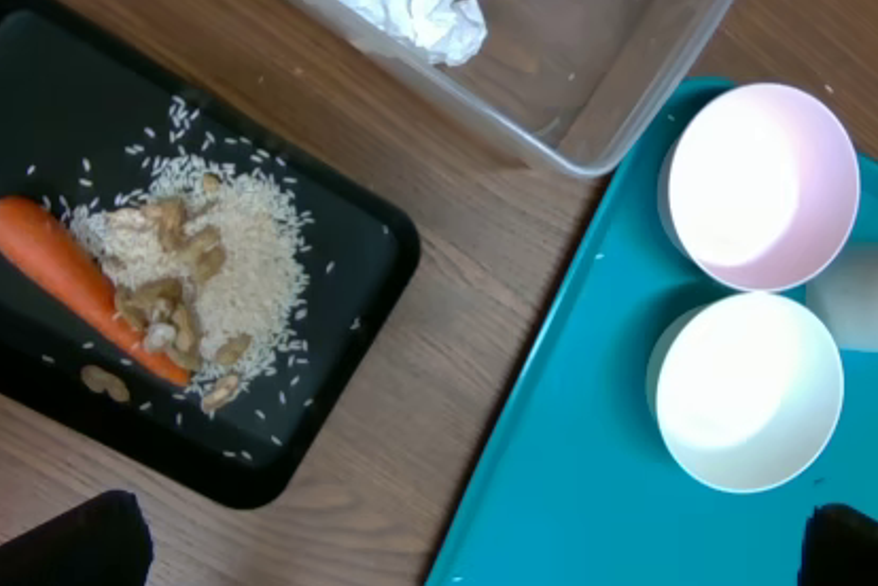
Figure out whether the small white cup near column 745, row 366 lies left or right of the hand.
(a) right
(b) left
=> a
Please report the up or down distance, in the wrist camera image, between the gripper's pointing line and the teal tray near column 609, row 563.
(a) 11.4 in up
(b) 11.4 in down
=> b
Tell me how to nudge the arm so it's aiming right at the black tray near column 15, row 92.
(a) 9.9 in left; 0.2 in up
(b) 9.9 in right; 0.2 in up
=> a
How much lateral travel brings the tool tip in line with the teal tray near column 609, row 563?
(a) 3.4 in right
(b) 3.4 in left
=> a
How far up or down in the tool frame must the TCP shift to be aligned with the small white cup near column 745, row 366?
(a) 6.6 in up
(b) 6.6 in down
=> b
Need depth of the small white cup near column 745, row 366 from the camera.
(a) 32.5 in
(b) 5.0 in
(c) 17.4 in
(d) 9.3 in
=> c
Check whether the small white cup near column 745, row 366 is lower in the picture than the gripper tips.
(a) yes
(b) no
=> b
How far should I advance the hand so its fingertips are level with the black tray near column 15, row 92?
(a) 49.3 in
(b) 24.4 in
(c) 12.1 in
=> c
